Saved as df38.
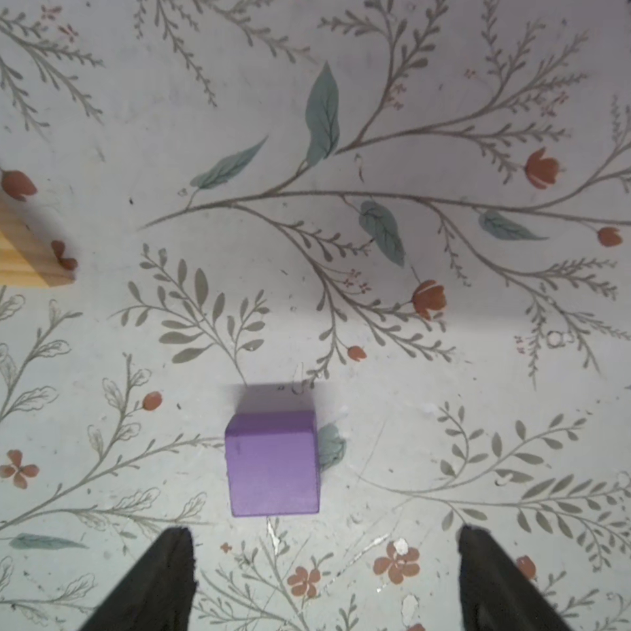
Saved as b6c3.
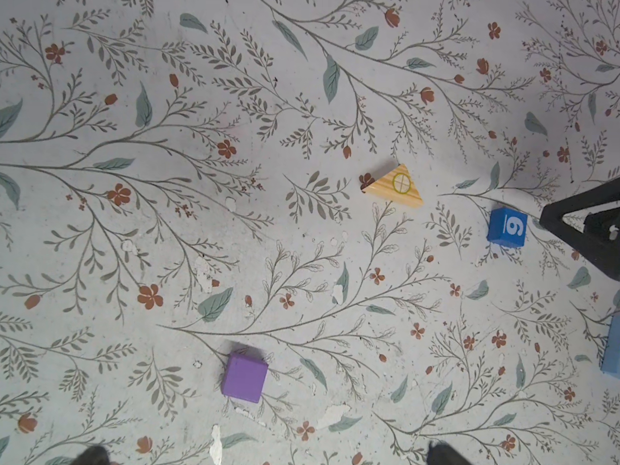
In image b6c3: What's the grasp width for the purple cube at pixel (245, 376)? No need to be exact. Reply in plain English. Close to 31 mm.
